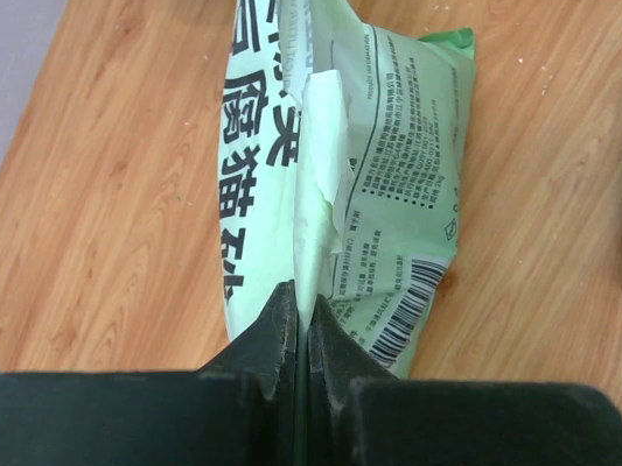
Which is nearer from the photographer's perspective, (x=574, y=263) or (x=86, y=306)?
(x=574, y=263)

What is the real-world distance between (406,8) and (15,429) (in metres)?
0.354

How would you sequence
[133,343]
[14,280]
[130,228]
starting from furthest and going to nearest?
[14,280] → [130,228] → [133,343]

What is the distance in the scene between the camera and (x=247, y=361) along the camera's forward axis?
0.276 ft

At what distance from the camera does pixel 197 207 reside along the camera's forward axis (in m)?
0.402

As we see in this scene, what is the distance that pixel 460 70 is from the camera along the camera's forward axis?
25.8cm

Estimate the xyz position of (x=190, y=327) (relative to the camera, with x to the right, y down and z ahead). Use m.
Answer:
(-0.102, 0.081, 0.385)

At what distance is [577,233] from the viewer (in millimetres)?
250

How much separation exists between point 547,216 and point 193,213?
0.280m

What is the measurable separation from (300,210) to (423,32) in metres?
0.250

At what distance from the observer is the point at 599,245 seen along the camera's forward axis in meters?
0.244

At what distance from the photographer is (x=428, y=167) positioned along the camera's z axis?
225 mm

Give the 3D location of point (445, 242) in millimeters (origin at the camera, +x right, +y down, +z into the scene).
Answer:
(70, 5, 239)

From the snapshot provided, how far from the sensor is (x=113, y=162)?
18.77 inches

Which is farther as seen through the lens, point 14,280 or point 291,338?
point 14,280

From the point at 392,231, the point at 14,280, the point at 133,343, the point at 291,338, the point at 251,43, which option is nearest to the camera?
the point at 291,338

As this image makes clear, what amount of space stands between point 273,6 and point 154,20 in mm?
382

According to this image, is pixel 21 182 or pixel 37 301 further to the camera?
pixel 21 182

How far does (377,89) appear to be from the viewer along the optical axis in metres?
0.202

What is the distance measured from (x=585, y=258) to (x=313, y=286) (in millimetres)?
197

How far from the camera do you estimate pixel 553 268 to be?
0.253 m

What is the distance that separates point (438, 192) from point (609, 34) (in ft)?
0.461

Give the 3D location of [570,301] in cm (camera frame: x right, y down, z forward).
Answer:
(14.1, 3.7, 24.7)
